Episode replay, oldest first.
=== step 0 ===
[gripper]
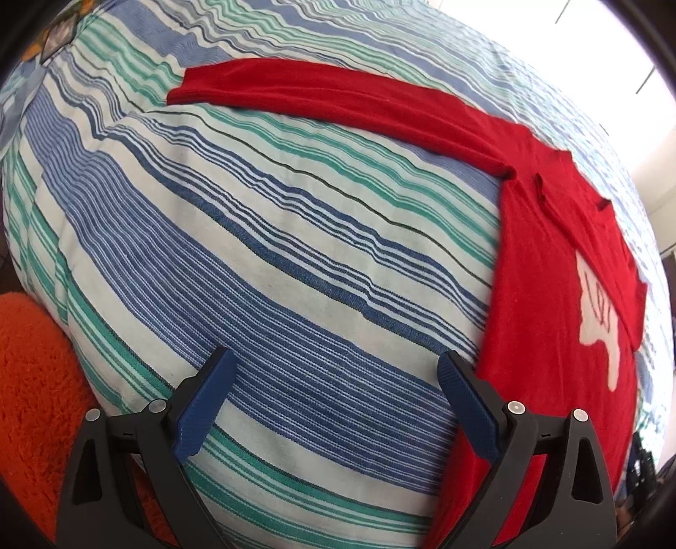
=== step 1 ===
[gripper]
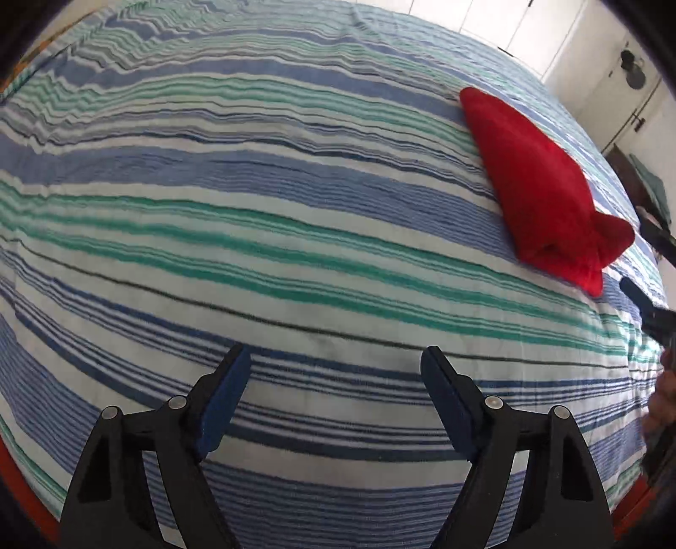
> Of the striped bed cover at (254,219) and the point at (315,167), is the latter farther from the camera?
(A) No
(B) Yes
B
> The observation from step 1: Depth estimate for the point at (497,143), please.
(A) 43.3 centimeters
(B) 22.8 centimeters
B
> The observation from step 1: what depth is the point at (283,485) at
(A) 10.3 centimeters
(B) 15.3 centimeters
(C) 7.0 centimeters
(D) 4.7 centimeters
A
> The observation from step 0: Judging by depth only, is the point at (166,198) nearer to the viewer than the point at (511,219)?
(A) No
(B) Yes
B
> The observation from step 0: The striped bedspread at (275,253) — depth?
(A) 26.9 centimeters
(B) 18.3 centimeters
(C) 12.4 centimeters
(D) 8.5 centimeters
C
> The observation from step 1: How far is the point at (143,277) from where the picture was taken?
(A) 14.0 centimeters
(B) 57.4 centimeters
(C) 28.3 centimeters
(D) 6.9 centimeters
A
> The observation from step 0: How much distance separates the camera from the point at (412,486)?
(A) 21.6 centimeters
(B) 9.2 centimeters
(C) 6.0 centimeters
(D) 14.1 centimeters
B
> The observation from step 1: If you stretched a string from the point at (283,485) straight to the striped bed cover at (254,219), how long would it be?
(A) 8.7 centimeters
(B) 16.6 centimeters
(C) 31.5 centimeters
B
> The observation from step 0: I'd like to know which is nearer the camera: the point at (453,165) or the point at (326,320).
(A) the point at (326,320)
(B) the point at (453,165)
A
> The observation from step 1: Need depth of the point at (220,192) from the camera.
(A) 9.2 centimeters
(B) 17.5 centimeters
B
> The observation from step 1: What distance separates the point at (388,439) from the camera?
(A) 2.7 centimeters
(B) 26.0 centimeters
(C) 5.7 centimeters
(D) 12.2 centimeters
D
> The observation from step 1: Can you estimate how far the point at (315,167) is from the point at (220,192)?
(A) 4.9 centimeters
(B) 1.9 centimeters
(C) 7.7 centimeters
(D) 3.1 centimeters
C
